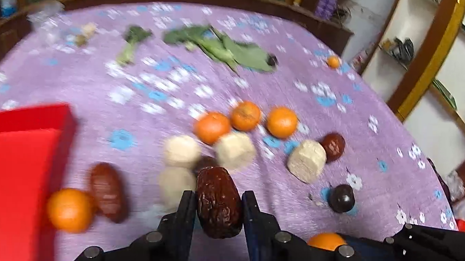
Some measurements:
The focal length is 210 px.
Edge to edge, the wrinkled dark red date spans 0.025 meters.
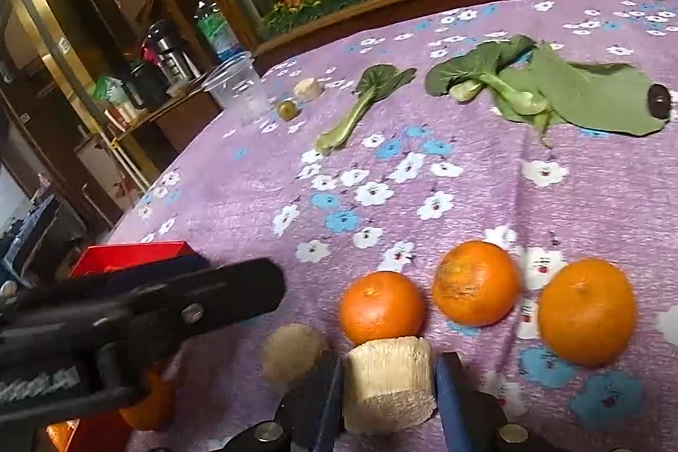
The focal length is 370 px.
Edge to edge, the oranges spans 0.033 meters.
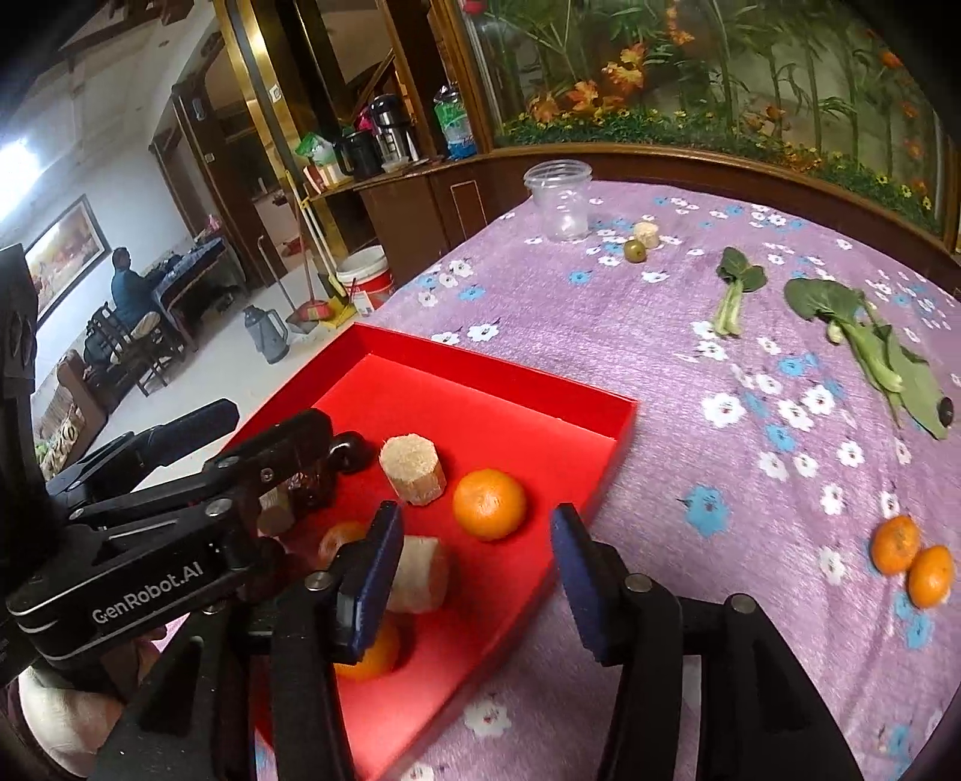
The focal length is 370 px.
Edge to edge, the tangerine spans 0.036 meters.
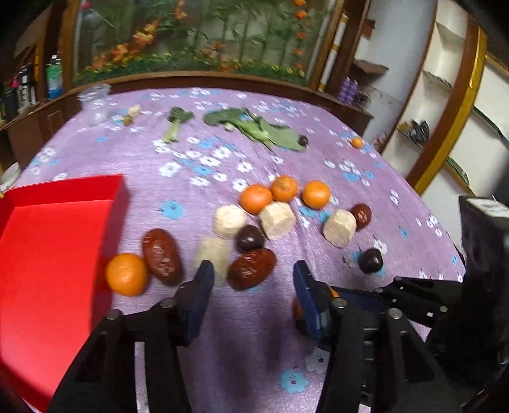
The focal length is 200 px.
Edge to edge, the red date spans 0.026 meters.
